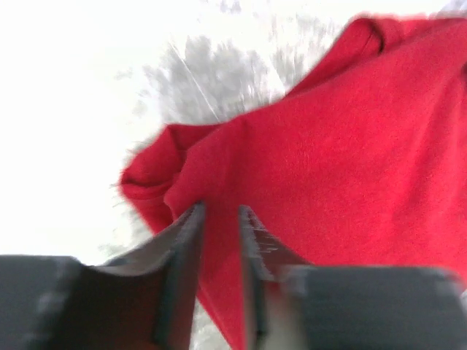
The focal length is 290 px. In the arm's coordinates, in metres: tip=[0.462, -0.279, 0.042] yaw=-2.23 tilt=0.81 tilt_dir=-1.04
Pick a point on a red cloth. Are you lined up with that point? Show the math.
Red cloth: at (351, 167)
Going straight down, the gripper lands at: (212, 204)
Error right in the picture ≈ 0.097 m
Error up in the picture ≈ 0.018 m
Picture right, in the arm's axes = (cos(yaw), sin(yaw)) = (cos(-2.23), sin(-2.23)) = (-0.612, -0.790)
Picture up, in the arm's axes = (-sin(yaw), cos(yaw)) = (0.790, -0.612)
Move = error right · picture right + error up · picture up = 0.097 · (-0.612, -0.790) + 0.018 · (0.790, -0.612) = (-0.045, -0.088) m
New position = tip + move = (0.462, -0.279) + (-0.045, -0.088) = (0.417, -0.367) m
Length of the move = √((-0.045)² + (-0.088)²) = 0.099 m
Lined up (within 0.02 m)? 0.099 ≥ 0.02, so no
